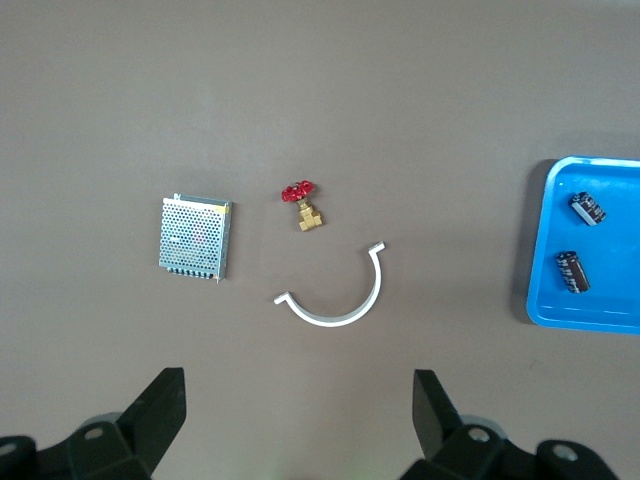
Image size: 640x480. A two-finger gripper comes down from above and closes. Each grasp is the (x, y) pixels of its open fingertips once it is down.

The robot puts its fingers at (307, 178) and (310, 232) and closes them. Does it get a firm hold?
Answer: Yes

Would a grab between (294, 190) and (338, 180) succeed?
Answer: No

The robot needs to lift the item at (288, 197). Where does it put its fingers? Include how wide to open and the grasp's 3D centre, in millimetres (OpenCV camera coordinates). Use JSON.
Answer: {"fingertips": [[303, 178], [310, 232]], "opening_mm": 85, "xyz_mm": [-26, -61, 614]}

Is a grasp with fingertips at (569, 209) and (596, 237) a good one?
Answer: No

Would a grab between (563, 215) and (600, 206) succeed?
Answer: Yes

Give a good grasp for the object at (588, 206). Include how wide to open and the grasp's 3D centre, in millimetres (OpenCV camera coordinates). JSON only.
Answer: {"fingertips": [[565, 229], [592, 186]], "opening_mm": 76, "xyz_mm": [396, -56, 594]}

